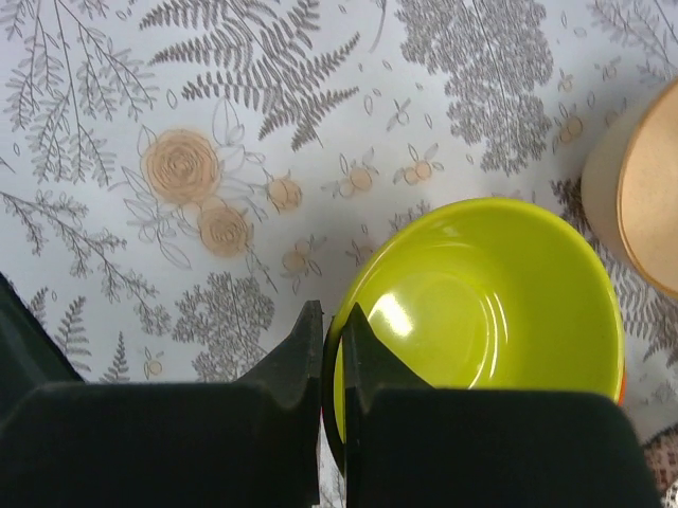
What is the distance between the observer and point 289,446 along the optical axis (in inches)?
2.03

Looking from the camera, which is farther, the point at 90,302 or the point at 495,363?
the point at 90,302

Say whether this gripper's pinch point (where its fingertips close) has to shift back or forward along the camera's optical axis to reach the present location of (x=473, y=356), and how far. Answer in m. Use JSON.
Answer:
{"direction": "forward", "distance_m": 0.027}

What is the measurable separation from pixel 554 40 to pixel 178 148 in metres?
0.220

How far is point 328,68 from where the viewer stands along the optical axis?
225 millimetres

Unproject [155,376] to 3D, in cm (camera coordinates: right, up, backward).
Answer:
(-10.8, -6.9, -24.1)

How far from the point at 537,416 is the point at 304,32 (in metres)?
0.233

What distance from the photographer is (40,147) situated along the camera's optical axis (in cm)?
21.5

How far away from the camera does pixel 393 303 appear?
0.545 feet

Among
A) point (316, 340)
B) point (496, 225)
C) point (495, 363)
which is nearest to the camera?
point (316, 340)

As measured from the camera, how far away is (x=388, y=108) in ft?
0.759

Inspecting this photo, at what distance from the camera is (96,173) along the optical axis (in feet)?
0.723

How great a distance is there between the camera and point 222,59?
0.716 ft

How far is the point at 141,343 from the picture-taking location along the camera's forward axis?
238 millimetres

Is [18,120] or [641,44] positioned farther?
[641,44]

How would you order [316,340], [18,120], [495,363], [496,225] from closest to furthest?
[316,340]
[496,225]
[495,363]
[18,120]

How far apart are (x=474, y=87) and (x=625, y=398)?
0.230m

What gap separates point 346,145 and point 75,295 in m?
0.173

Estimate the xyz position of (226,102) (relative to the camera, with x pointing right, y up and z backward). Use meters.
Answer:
(-0.061, 0.084, -0.222)

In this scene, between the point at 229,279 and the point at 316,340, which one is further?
the point at 229,279

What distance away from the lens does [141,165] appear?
222mm

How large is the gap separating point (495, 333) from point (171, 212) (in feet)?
0.579

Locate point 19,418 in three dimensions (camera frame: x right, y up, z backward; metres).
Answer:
(-0.026, -0.013, -0.033)

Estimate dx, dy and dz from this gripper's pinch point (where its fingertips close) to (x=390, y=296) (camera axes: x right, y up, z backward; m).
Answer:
(0.022, 0.004, -0.016)

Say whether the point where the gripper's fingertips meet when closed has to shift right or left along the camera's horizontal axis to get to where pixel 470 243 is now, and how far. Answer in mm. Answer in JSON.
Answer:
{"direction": "right", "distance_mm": 52}

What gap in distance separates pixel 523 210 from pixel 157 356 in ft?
0.685

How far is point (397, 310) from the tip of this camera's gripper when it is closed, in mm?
30
